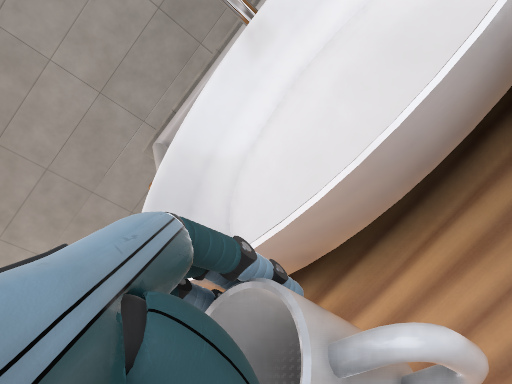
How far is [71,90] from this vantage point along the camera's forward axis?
2202 millimetres

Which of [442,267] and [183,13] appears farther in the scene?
[183,13]

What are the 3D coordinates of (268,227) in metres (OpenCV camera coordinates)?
(0.017, 0.049, 0.521)

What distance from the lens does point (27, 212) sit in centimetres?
245.1

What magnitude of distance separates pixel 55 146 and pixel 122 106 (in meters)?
0.48

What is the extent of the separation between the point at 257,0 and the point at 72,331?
240.3cm

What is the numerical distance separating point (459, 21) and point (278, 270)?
42.9cm

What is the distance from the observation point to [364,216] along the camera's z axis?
0.33 meters

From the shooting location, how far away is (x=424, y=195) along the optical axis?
38.2 centimetres

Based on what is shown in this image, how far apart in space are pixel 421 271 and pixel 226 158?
1.334ft

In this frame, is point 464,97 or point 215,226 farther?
point 215,226

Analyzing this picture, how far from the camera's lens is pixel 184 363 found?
0.241 ft

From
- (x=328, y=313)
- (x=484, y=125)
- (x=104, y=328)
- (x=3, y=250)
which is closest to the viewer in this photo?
(x=104, y=328)

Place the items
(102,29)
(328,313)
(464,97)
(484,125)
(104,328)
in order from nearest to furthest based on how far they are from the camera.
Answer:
(104,328) < (328,313) < (464,97) < (484,125) < (102,29)

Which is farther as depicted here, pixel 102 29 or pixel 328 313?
pixel 102 29

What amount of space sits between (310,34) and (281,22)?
0.06 metres

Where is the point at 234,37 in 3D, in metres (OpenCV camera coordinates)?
(-0.125, -0.896, 2.190)

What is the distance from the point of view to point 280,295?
136 mm

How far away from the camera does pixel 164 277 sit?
9.5 cm

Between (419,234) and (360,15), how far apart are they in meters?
0.42

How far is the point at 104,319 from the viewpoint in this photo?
0.07m

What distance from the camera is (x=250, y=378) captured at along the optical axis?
0.08m

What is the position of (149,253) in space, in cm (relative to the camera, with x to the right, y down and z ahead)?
(-2.6, 1.5, 9.4)
